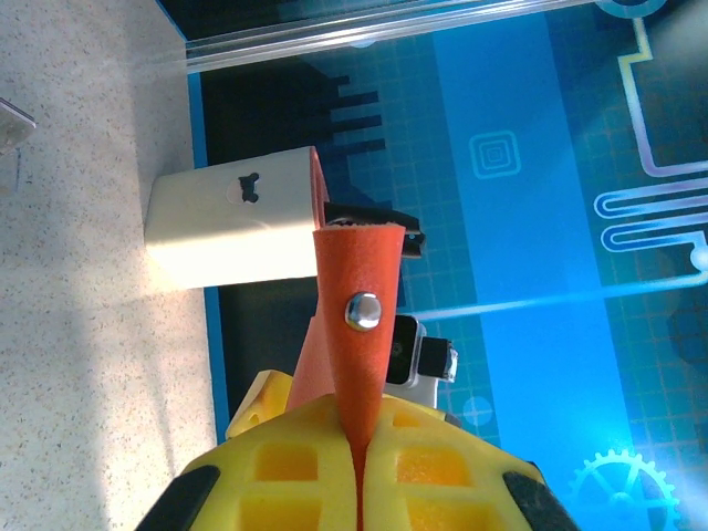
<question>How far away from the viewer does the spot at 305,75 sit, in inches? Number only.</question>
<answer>29.9</answer>
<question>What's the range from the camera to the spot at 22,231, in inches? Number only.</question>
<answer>12.6</answer>
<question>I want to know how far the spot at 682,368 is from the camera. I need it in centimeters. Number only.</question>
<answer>62.9</answer>
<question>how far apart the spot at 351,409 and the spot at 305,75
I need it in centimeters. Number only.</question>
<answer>77.9</answer>
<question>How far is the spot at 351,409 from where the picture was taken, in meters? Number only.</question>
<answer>0.073</answer>
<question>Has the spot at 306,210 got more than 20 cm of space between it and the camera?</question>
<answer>Yes.</answer>
